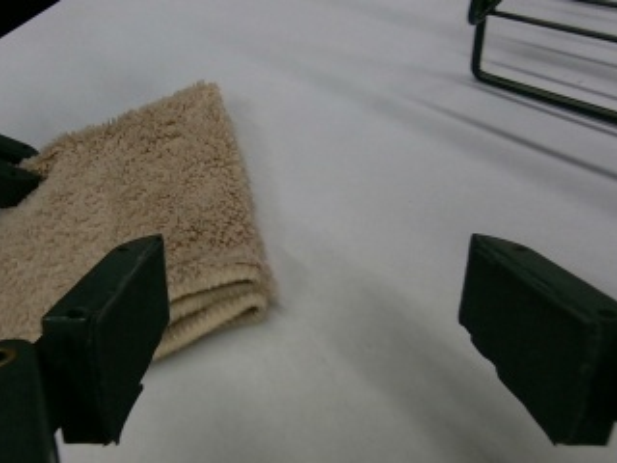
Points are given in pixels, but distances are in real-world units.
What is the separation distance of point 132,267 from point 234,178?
0.10 m

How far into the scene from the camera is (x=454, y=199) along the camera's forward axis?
167 mm

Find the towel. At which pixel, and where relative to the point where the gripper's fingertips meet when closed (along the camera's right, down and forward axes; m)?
(130, 211), offset (-0.077, -0.015, 0.061)

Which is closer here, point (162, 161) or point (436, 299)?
point (436, 299)

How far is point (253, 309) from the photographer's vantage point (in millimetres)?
151

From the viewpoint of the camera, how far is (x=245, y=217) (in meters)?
0.16

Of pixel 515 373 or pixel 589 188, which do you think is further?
pixel 589 188

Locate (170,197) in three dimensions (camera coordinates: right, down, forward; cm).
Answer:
(-5.8, -1.4, 17.3)

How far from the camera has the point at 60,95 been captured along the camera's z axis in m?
0.26

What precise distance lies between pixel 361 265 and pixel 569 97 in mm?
113

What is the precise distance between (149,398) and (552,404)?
12.4cm

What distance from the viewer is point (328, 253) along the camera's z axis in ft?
0.54

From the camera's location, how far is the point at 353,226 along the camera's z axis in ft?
0.55

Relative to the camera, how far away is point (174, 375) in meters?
0.15

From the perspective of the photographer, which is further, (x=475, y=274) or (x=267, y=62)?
(x=267, y=62)

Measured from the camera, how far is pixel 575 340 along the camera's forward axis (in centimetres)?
6.8

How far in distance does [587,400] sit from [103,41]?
1.106 feet

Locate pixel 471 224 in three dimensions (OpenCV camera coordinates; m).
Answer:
(0.060, -0.003, 0.160)
